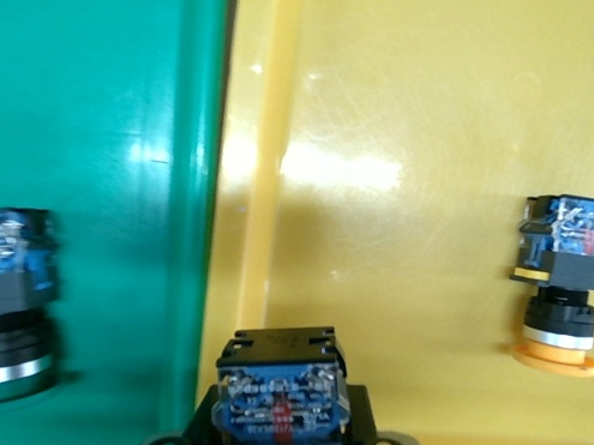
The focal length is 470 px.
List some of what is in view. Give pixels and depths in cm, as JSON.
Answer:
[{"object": "button", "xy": [282, 404], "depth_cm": 11.9}, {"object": "yellow cap", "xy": [557, 358], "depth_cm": 19.8}]

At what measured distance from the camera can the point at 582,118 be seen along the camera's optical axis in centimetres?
21.7

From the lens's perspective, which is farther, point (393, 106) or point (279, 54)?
point (393, 106)

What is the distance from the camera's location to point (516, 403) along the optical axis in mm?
226

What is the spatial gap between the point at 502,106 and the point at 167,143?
15.4cm

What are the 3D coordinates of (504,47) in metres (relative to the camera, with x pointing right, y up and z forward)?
(0.096, 0.081, 0.213)

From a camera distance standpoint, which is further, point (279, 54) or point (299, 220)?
point (299, 220)

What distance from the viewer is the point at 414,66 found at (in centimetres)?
21.1

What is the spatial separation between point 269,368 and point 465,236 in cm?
13.5

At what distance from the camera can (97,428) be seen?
0.212 m

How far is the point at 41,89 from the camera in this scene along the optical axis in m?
0.202

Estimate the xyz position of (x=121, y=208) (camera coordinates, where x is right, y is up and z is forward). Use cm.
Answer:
(-7.6, 0.6, 20.7)

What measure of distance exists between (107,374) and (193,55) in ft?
0.473

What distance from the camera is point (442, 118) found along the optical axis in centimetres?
21.3

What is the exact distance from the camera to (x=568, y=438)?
0.751ft

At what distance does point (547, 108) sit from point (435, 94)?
56mm

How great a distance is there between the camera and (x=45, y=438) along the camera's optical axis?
21.1cm
